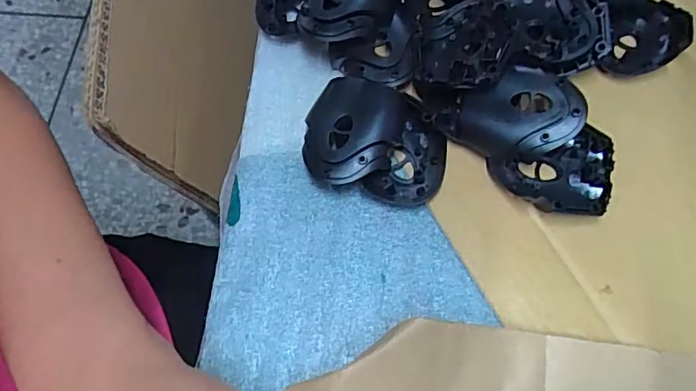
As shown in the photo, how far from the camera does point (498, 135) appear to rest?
0.275m

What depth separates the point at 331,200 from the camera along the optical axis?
0.288m

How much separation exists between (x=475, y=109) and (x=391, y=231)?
77 mm

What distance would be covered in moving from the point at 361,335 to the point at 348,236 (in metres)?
0.050

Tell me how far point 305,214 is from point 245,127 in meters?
0.063

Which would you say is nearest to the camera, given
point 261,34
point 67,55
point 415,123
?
point 415,123

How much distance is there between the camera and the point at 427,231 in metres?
0.279

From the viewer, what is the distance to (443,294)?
26.7 centimetres

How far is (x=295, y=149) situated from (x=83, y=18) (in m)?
1.188

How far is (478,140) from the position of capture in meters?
0.284

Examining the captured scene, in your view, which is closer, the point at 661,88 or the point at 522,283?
the point at 522,283

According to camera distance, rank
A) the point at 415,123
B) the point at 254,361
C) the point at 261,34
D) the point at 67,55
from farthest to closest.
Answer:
the point at 67,55, the point at 261,34, the point at 415,123, the point at 254,361

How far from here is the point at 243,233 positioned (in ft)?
0.930

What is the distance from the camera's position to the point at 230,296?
0.270 meters

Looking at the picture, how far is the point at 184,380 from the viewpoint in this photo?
22.3 cm

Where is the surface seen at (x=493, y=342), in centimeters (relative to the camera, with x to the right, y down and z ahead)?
(6.4, 6.5, 24.0)

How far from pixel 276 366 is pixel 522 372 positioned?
112mm

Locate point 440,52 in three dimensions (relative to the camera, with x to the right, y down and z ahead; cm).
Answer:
(5.1, -7.9, 29.9)

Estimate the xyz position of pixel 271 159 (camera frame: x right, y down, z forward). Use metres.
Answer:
(-0.042, -0.019, 0.298)

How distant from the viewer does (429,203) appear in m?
0.283

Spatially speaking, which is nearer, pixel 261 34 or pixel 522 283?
pixel 522 283

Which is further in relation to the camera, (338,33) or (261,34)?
(261,34)

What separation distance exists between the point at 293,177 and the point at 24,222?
128mm
